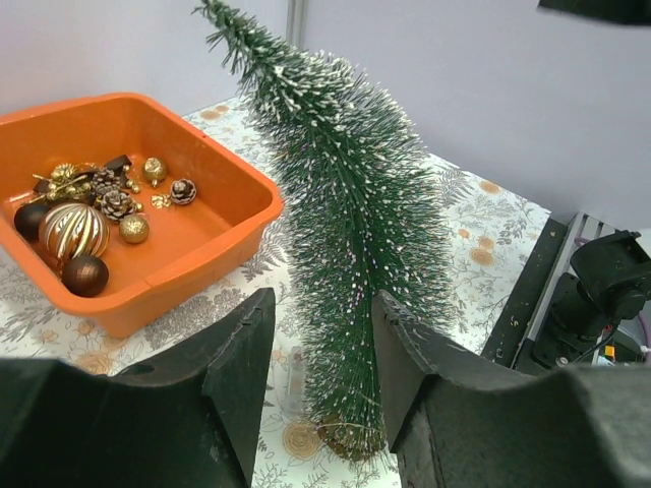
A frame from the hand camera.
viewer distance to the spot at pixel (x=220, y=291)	0.520m
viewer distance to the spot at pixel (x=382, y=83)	0.877m
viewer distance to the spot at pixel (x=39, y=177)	0.562m
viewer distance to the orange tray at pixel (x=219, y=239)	0.436m
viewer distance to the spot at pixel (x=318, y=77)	0.144m
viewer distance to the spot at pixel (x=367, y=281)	0.212m
